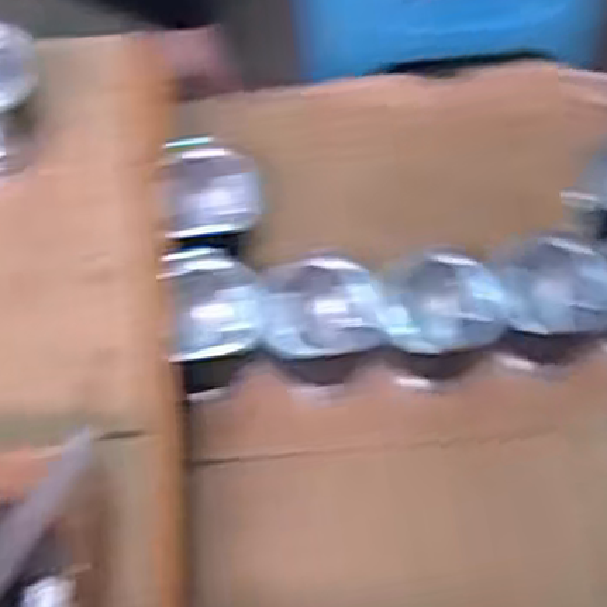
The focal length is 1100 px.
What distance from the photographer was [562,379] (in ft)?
3.19

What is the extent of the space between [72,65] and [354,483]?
42.0cm

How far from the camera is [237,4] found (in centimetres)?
126.9

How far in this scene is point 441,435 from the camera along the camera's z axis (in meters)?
0.94

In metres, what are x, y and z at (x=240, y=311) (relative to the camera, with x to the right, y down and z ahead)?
(-0.053, 0.007, 0.926)

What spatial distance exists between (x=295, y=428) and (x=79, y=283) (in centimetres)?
21.7

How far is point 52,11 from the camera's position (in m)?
1.30

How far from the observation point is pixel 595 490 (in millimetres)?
947

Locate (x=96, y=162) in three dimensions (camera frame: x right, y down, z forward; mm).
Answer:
(-172, -117, 916)

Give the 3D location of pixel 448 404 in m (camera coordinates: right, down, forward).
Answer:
(0.127, 0.089, 0.953)

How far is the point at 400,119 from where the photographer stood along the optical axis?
106.9 centimetres

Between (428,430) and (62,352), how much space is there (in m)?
0.31

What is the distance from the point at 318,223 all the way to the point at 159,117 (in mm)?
194

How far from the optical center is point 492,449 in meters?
0.94

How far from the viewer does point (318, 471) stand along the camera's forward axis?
0.93 m

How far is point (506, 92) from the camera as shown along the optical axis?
1059 mm

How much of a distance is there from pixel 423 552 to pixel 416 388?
14.1 centimetres

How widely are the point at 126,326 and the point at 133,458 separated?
11.6 cm
